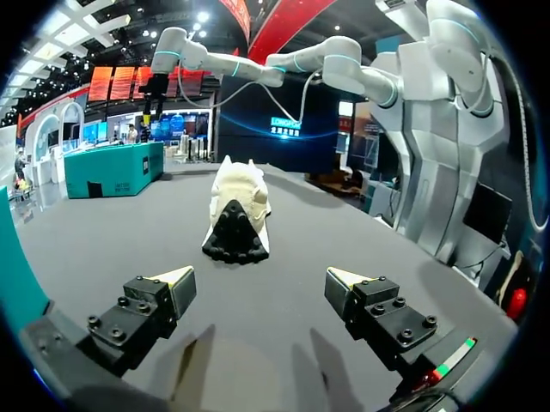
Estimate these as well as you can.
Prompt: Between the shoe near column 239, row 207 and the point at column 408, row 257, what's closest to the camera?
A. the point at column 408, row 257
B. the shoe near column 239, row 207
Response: B.

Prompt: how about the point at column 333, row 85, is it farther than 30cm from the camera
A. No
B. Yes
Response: B.

